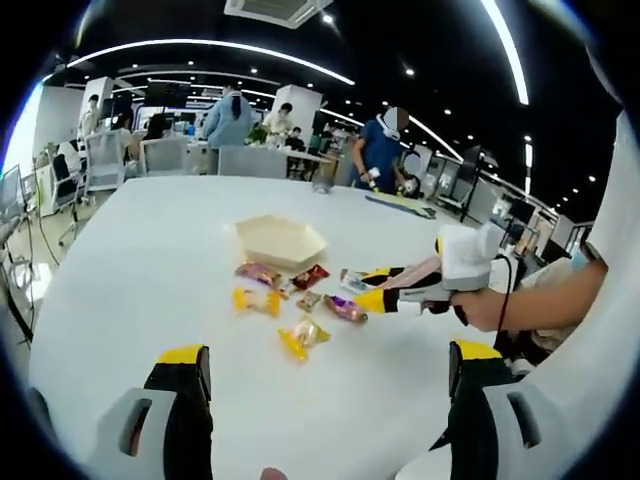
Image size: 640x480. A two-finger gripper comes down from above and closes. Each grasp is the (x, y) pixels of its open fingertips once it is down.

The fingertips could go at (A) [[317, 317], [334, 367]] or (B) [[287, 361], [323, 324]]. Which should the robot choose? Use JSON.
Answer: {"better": "B", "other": "slips"}

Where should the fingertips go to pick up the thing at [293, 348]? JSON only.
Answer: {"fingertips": [[285, 323], [318, 353]]}

